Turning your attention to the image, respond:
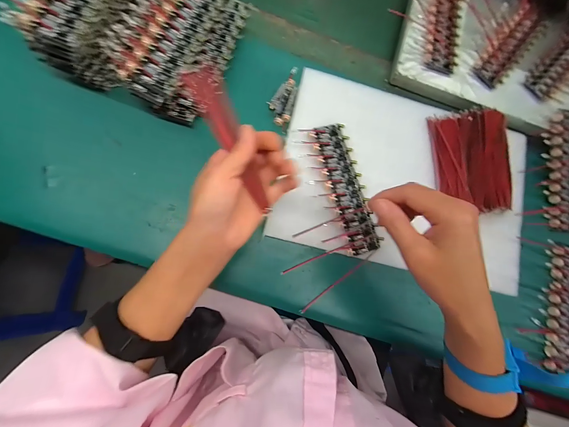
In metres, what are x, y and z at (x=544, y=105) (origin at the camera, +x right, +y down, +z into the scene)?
(0.361, -0.150, 0.365)

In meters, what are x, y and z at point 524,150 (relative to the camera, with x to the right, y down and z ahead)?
(0.327, -0.085, 0.358)

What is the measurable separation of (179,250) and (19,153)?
31.2 cm

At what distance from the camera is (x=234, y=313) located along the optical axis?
0.41m

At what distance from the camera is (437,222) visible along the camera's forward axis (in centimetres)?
17.5

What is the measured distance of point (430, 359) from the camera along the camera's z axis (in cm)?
26.3

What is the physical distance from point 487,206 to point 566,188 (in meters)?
0.14

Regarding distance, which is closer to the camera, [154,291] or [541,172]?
[154,291]

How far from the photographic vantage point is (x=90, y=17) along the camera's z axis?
25.3 cm

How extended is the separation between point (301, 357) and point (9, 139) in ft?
1.43

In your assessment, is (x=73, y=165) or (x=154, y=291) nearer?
(x=154, y=291)

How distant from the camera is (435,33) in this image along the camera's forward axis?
35.5 centimetres

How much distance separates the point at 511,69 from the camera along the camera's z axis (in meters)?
0.37

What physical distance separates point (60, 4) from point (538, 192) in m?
0.57

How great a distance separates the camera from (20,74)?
0.34m

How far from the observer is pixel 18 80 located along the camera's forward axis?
0.34 metres

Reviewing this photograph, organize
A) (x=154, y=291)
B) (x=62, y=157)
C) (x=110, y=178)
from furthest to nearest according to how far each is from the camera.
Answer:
(x=110, y=178) > (x=62, y=157) > (x=154, y=291)

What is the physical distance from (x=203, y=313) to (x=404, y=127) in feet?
1.07

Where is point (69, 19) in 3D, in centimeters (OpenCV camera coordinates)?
(-20.0, -18.0, 24.9)

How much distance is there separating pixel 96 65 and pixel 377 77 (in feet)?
1.11

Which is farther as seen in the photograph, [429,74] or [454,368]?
[429,74]

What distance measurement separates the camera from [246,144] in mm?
217

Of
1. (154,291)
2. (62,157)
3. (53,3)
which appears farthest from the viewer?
(62,157)
